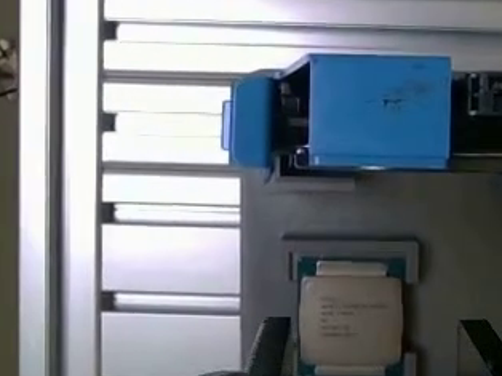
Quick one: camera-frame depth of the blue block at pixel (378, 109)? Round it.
0.11 m

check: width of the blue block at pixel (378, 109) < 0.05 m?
Yes

